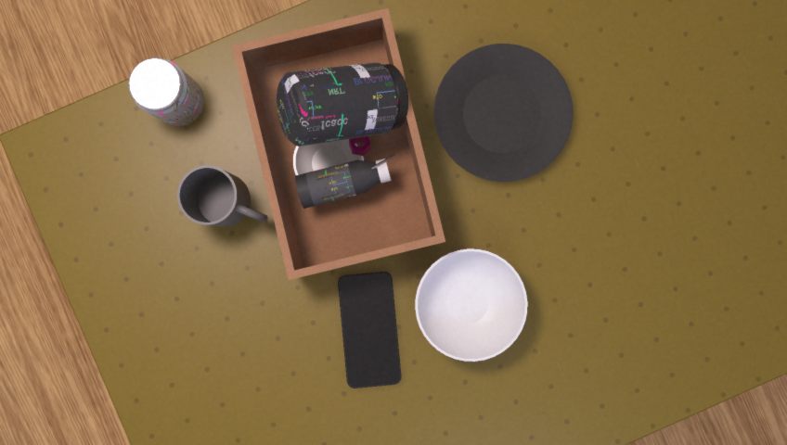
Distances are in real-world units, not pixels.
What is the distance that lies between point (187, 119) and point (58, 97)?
811 millimetres

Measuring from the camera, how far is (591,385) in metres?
1.265

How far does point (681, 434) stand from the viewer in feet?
6.253

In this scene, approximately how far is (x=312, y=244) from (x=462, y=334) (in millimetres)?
238

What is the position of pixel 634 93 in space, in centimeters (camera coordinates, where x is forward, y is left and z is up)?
(127.7, -33.0, 17.8)

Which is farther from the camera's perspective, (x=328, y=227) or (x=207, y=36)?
(x=207, y=36)

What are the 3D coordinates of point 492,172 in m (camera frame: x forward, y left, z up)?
(1.258, -0.134, 0.067)

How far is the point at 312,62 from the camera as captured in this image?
50.20 inches

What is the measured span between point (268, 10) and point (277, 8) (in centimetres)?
2.0

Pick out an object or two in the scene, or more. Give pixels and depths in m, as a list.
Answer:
- plate (503, 112): 1.272 m
- phone (369, 329): 1.259 m

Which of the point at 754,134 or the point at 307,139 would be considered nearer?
the point at 307,139

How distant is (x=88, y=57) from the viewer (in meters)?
1.928

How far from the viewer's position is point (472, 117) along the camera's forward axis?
1.272m

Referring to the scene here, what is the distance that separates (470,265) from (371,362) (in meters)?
0.187

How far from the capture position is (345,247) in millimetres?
1267

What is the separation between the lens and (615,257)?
127.0 cm

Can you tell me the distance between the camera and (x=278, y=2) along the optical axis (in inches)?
76.08
